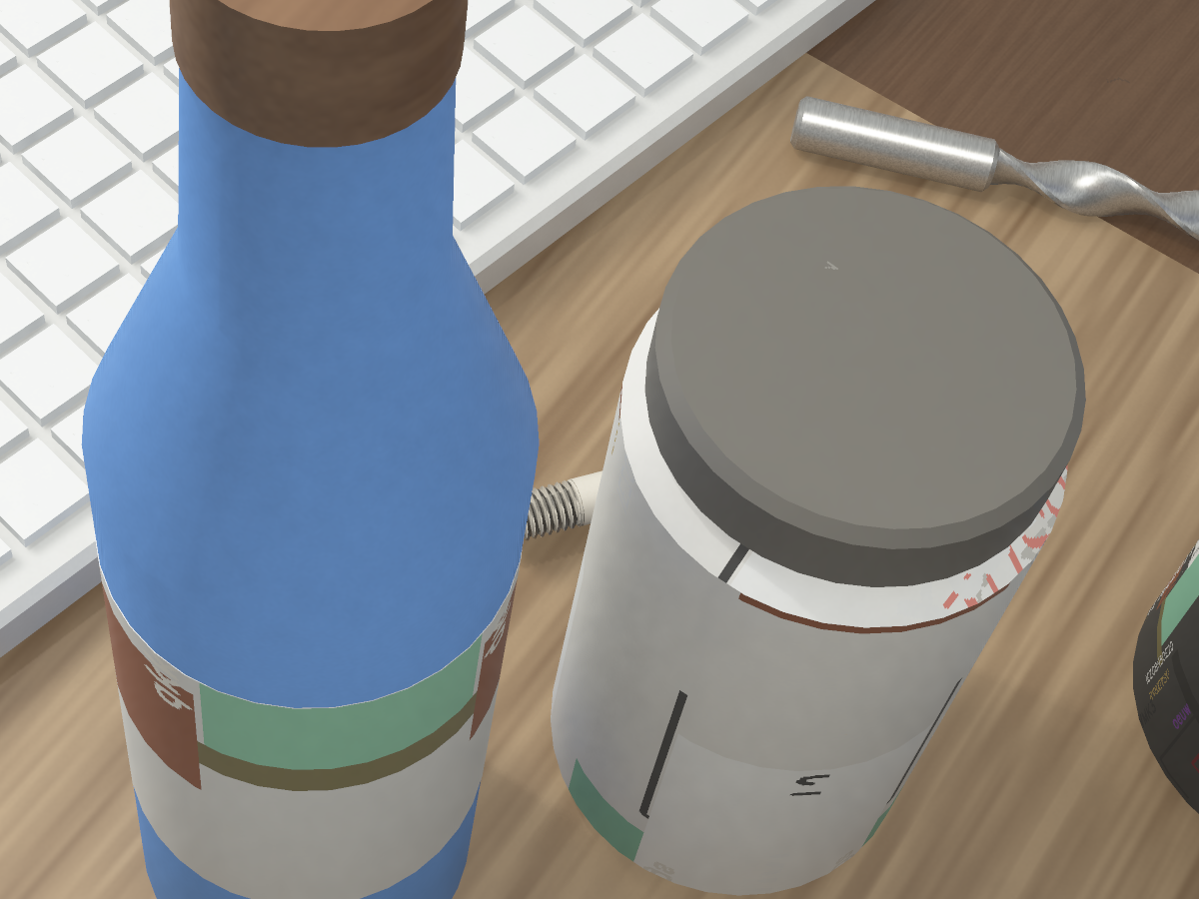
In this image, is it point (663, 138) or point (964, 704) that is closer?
point (964, 704)

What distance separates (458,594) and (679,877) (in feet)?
0.443

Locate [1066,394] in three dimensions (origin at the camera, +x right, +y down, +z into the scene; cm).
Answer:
(6.7, -0.8, 31.7)

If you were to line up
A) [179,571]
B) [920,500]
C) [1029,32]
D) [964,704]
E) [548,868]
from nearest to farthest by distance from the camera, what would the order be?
[179,571] → [920,500] → [548,868] → [964,704] → [1029,32]

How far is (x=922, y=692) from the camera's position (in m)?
0.344

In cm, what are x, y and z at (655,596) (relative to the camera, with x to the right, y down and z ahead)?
(0.9, 2.2, 33.6)

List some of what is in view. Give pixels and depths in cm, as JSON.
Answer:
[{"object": "jar", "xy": [806, 529], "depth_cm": 30.3}]

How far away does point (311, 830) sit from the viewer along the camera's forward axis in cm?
33.4

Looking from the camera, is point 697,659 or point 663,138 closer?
point 697,659

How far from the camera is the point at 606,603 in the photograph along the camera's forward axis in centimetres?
35.6

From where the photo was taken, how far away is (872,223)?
330mm

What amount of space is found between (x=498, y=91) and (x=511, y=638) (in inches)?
5.00

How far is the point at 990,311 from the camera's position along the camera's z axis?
0.324 m

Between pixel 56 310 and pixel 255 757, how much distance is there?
16.3cm

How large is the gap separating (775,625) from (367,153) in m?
0.120

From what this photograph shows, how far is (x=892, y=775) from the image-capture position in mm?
378

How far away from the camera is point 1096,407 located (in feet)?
1.580

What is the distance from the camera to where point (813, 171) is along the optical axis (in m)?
0.508
